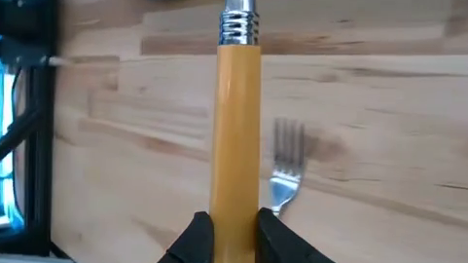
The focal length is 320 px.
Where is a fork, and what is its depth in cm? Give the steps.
Location: (289, 164)
Endpoints: (285, 207), (291, 120)
Size in the image = sqrt((291 - 285)^2 + (207 - 120)^2) = 87 px
Real size ≈ 6.8 cm
Distance = focal length * real size / size in the image = 320 * 6.8 / 87 = 25.0 cm
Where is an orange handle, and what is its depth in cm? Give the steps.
Location: (234, 209)
Endpoints: (211, 184), (258, 186)
Size in the image = sqrt((258 - 211)^2 + (186 - 184)^2) = 47 px
Real size ≈ 1.5 cm
Distance = focal length * real size / size in the image = 320 * 1.5 / 47 = 10.2 cm
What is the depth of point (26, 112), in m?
0.514
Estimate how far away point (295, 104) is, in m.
0.238
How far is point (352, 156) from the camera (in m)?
0.214
